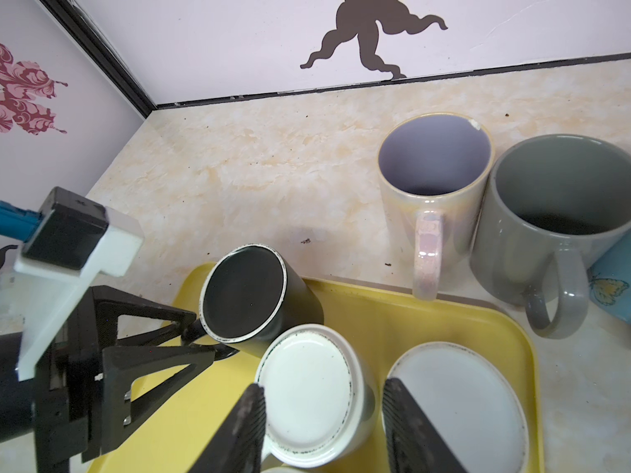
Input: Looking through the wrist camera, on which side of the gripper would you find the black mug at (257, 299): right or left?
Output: left
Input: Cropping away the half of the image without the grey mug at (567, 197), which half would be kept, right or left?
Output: right
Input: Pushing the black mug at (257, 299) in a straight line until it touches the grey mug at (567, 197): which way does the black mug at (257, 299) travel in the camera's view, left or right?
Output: right
